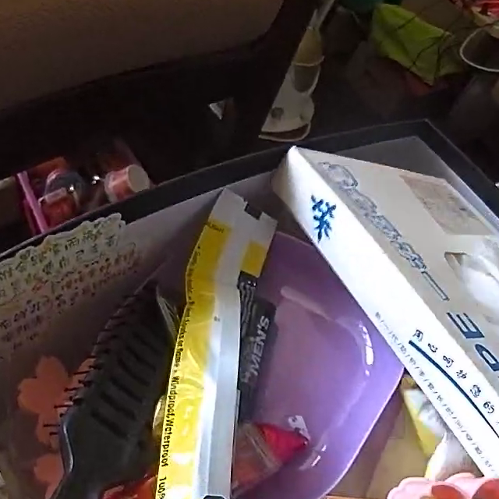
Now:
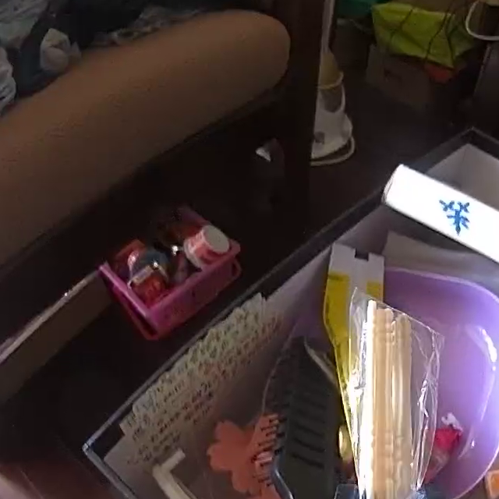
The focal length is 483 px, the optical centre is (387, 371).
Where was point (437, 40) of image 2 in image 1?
[426, 54]
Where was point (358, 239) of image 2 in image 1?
[252, 192]
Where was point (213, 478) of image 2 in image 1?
[17, 418]
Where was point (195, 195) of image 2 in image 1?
[135, 131]
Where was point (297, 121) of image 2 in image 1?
[260, 87]
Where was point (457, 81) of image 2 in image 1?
[431, 99]
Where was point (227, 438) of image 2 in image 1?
[46, 377]
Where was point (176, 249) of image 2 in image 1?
[97, 178]
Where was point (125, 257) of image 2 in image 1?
[45, 172]
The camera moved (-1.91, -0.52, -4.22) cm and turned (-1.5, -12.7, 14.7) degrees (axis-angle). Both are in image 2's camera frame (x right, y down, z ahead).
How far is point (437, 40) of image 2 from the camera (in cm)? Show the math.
Match in image 1: (426, 54)
Lens distortion: too large to triangulate
Depth ≈ 105.3 cm
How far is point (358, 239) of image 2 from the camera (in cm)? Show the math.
Match in image 1: (252, 192)
Lens distortion: too large to triangulate
Depth ≈ 26.2 cm
